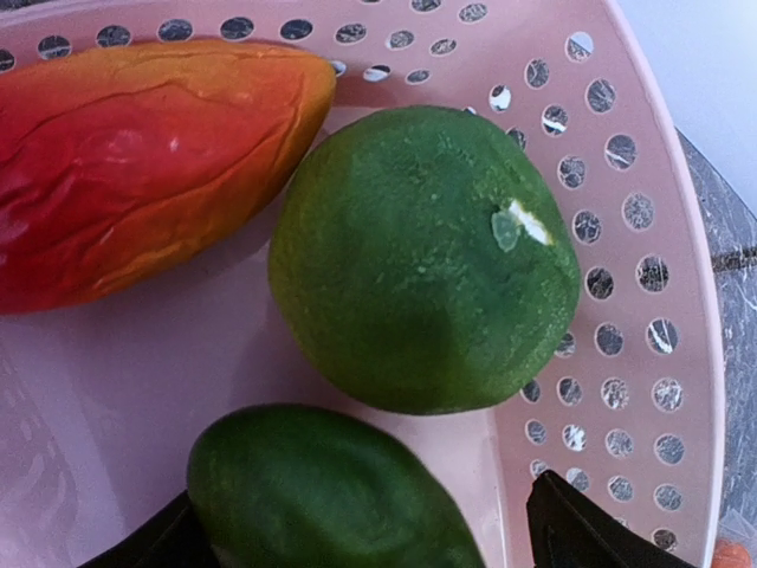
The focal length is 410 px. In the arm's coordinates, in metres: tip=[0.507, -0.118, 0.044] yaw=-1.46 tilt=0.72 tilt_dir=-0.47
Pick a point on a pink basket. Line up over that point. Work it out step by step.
Pink basket: at (114, 381)
Going straight down, the gripper lands at: (378, 501)
Gap right in the picture ≈ -0.065 m
Gap up in the picture ≈ 0.029 m
Picture right, in the arm's axes = (cos(yaw), sin(yaw)) = (cos(-1.46), sin(-1.46)) = (0.111, -0.994)
Picture up, in the arm's axes = (-sin(yaw), cos(yaw)) = (0.994, 0.111)
Move = gap right * picture right + gap up * picture up = -0.065 * (0.111, -0.994) + 0.029 * (0.994, 0.111) = (0.022, 0.068) m
New position = tip + move = (0.507, -0.118) + (0.022, 0.068) = (0.529, -0.050) m
Length of the move = sqrt(0.022^2 + 0.068^2) = 0.071 m
Lined up already (within 0.02 m)? 0.071 >= 0.02, so no
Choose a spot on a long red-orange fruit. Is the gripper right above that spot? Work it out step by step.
Long red-orange fruit: at (143, 150)
Going straight down, the gripper lands at: (378, 501)
Gap right in the picture ≈ -0.055 m
Gap up in the picture ≈ 0.072 m
Picture right, in the arm's axes = (cos(yaw), sin(yaw)) = (cos(-1.46), sin(-1.46)) = (0.111, -0.994)
Picture up, in the arm's axes = (-sin(yaw), cos(yaw)) = (0.994, 0.111)
Move = gap right * picture right + gap up * picture up = -0.055 * (0.111, -0.994) + 0.072 * (0.994, 0.111) = (0.065, 0.063) m
New position = tip + move = (0.507, -0.118) + (0.065, 0.063) = (0.572, -0.055) m
Length of the move = sqrt(0.065^2 + 0.063^2) = 0.091 m
Lined up (within 0.02 m)? 0.091 >= 0.02, so no
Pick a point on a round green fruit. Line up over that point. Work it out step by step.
Round green fruit: at (424, 275)
Going straight down, the gripper lands at: (378, 501)
Gap right in the picture ≈ -0.006 m, ignoring height (the point only appears right of the landing spot because of the viewpoint)
Gap up in the picture ≈ 0.051 m
Picture right, in the arm's axes = (cos(yaw), sin(yaw)) = (cos(-1.46), sin(-1.46)) = (0.111, -0.994)
Picture up, in the arm's axes = (-sin(yaw), cos(yaw)) = (0.994, 0.111)
Move = gap right * picture right + gap up * picture up = -0.006 * (0.111, -0.994) + 0.051 * (0.994, 0.111) = (0.050, 0.012) m
New position = tip + move = (0.507, -0.118) + (0.050, 0.012) = (0.557, -0.106) m
Length of the move = sqrt(0.050^2 + 0.012^2) = 0.051 m
Lined up already (within 0.02 m)? 0.051 >= 0.02, so no
